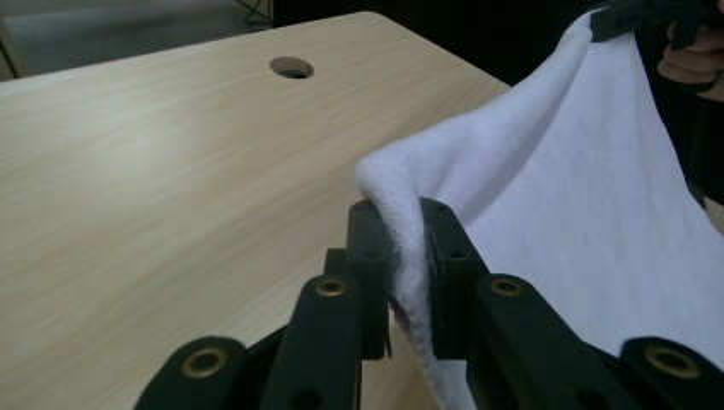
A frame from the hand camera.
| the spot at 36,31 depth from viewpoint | 134.2 centimetres |
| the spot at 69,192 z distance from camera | 24.4 centimetres |
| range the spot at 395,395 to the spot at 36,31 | 181.3 centimetres |
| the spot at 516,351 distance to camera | 5.4 centimetres |
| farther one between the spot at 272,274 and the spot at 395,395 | the spot at 272,274 |
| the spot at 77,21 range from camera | 147.7 centimetres |
